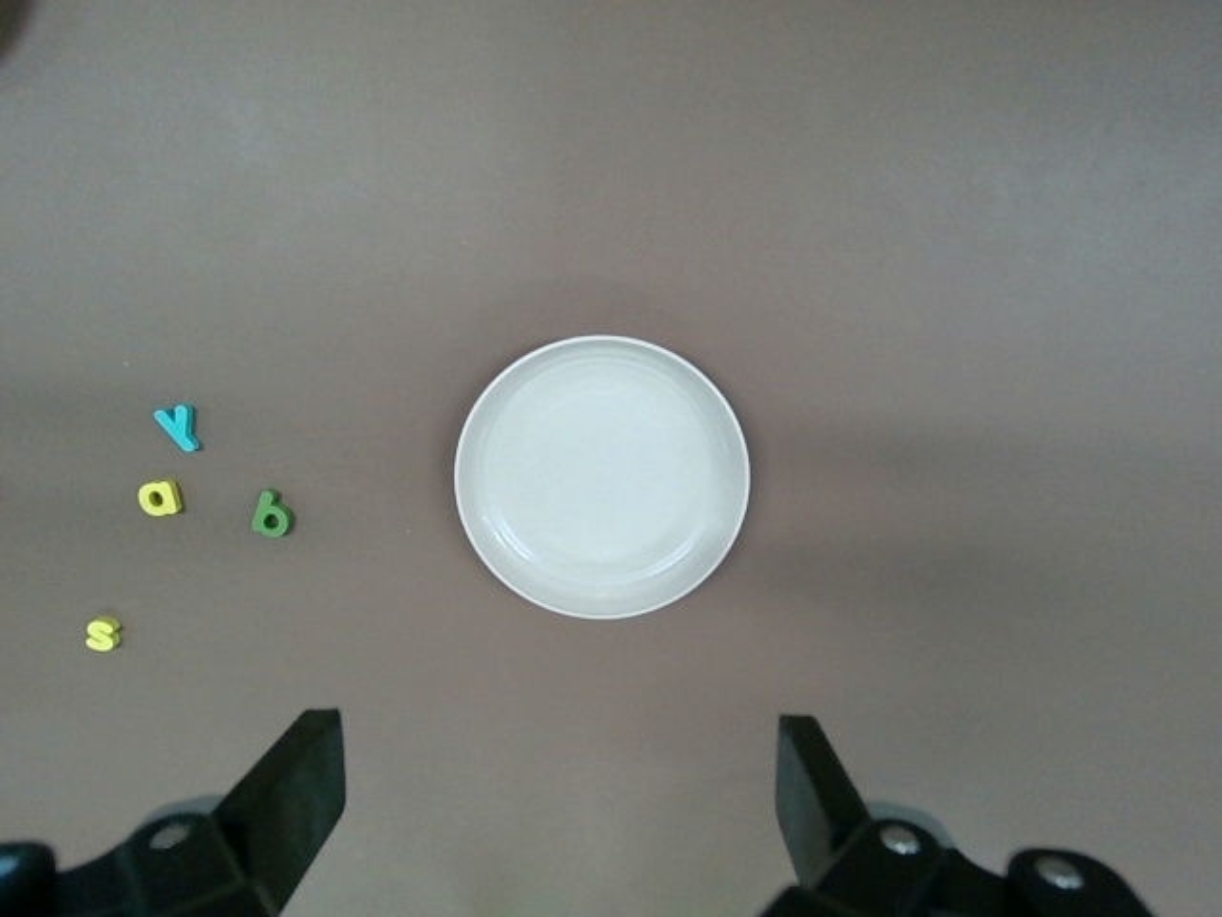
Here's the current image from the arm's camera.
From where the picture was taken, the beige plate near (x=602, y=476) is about 51.8 cm away.
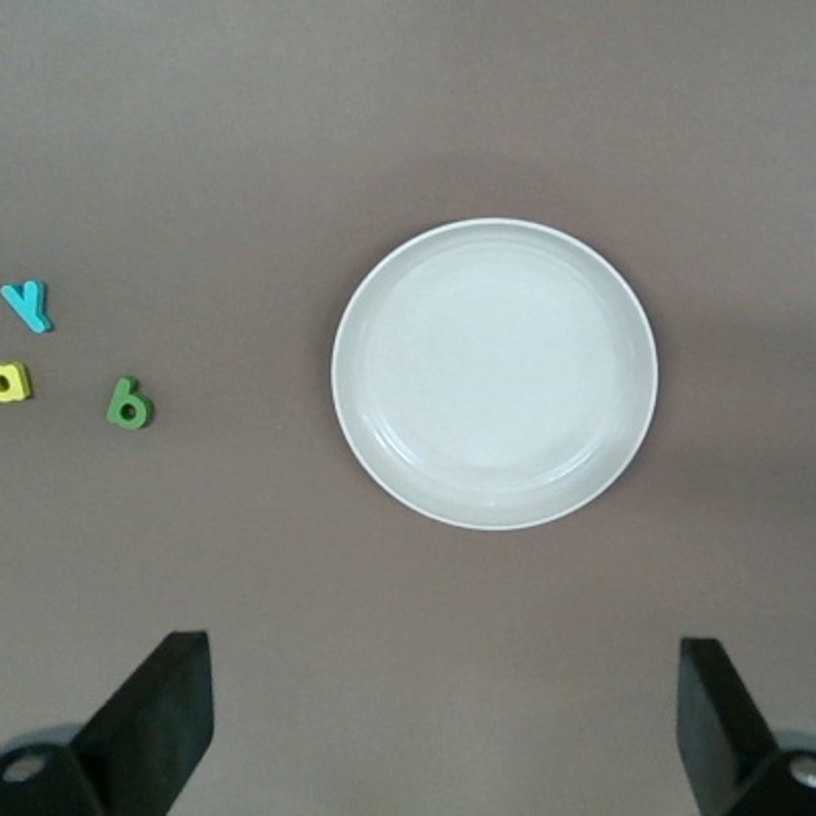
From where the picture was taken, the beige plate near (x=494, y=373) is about 50.5 cm away.
